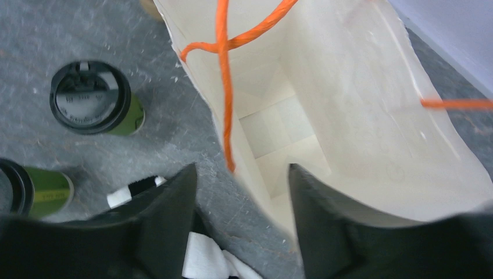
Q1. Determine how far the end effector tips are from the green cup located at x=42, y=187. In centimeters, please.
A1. 29.0 centimeters

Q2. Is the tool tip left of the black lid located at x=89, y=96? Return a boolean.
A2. False

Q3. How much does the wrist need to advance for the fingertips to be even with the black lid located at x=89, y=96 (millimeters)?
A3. 138 millimeters

